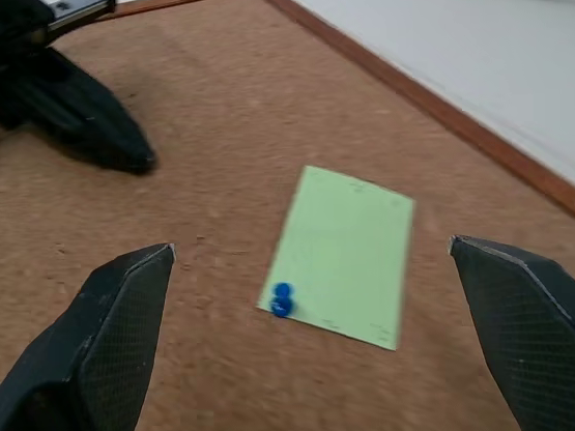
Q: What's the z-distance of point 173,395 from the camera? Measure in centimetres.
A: 12.5
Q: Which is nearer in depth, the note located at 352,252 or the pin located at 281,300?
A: pin
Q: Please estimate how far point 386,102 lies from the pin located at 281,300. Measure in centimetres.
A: 14.8
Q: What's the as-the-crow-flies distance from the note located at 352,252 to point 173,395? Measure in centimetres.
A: 8.4
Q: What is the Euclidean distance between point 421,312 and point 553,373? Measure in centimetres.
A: 8.5
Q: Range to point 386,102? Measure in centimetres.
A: 23.8
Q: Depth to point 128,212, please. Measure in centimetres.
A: 17.1
